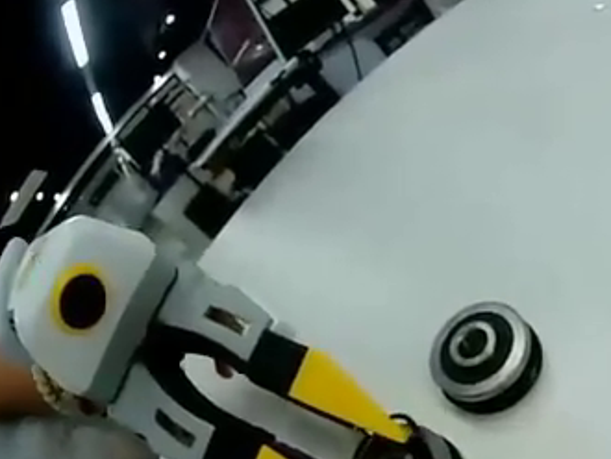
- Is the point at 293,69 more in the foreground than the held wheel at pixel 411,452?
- no
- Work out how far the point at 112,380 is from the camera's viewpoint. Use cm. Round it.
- about 15 cm
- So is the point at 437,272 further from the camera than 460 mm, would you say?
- no
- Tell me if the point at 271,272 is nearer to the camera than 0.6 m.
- yes
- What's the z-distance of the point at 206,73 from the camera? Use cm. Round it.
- about 516 cm
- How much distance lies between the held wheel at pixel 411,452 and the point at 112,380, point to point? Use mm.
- about 132 mm
